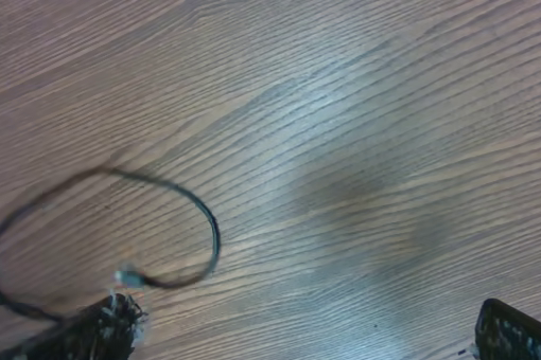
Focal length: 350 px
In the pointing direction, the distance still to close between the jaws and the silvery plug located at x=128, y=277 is eight inches.
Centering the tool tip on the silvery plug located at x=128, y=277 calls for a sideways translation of seven inches left.
